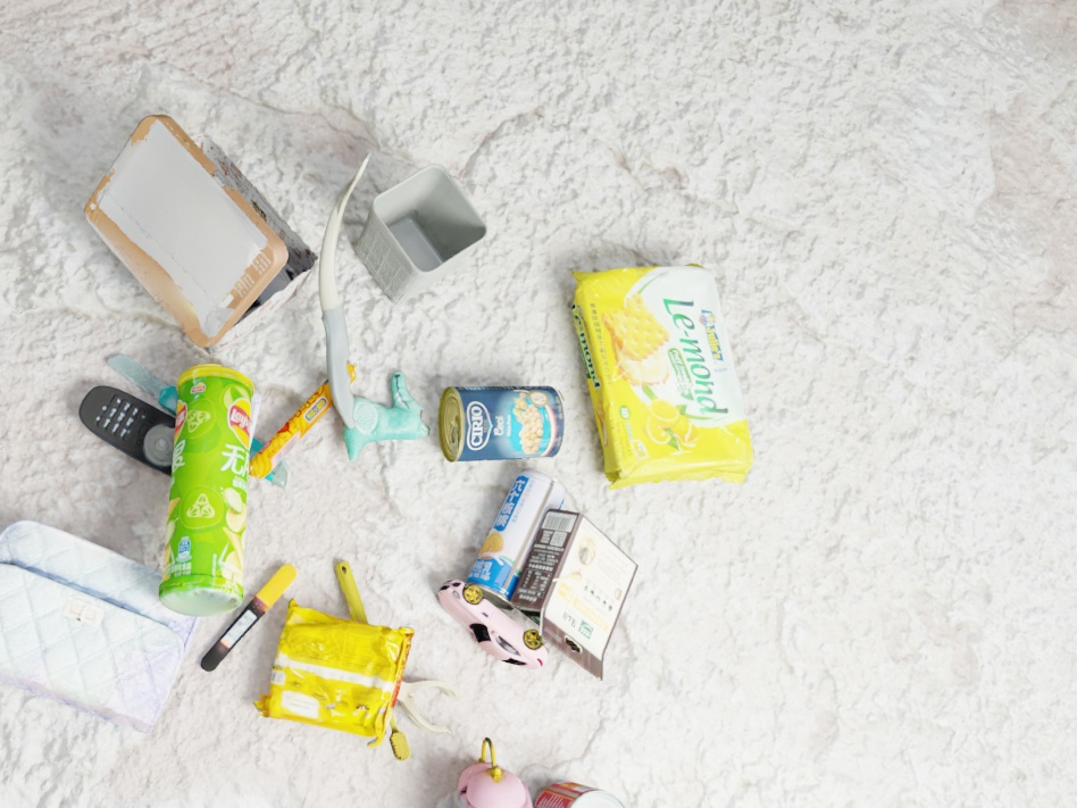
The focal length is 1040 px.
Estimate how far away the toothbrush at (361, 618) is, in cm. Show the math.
Edge pixels: (341, 560), (405, 760)
Actual size across the view: about 19.4 cm
Size in pixels = sqrt((405 - 341)^2 + (760 - 560)^2) = 210 px
Depth = focal length * actual size / size in pixels = 1040 * 19.4 / 210 = 96.1 cm
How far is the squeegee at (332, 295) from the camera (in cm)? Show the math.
Edge pixels: (365, 156), (353, 428)
Actual size across the view: about 25.8 cm
Size in pixels = sqrt((365 - 353)^2 + (428 - 156)^2) = 272 px
Depth = focal length * actual size / size in pixels = 1040 * 25.8 / 272 = 98.6 cm
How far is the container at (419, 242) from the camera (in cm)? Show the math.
Edge pixels: (364, 266), (466, 195)
Actual size across the view: about 12.4 cm
Size in pixels = sqrt((466 - 364)^2 + (266 - 195)^2) = 124 px
Depth = focal length * actual size / size in pixels = 1040 * 12.4 / 124 = 104.0 cm
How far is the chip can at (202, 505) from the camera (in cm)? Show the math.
Edge pixels: (216, 363), (199, 617)
Actual size across the view: about 22.4 cm
Size in pixels = sqrt((216 - 199)^2 + (617 - 363)^2) = 255 px
Depth = focal length * actual size / size in pixels = 1040 * 22.4 / 255 = 91.4 cm
